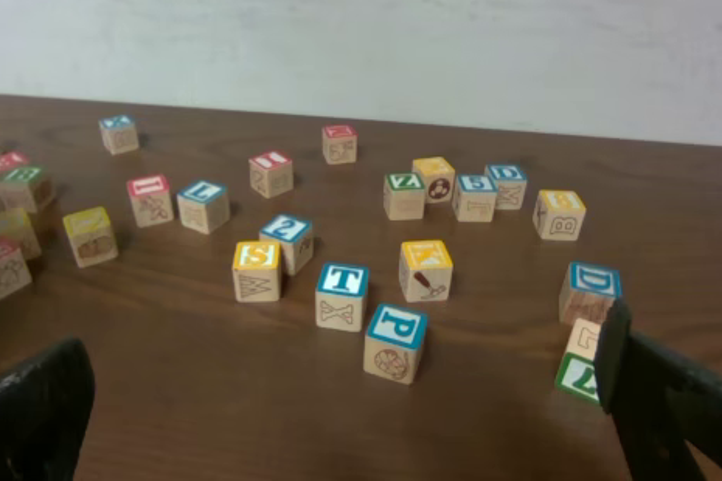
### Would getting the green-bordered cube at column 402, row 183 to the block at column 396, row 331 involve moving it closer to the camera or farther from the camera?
closer

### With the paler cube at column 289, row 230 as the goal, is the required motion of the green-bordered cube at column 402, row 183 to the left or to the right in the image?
left

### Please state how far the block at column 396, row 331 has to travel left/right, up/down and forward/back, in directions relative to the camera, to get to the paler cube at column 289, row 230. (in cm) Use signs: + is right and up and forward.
[-6.8, +5.1, +8.3]

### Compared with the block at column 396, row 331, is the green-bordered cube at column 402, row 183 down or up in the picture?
up

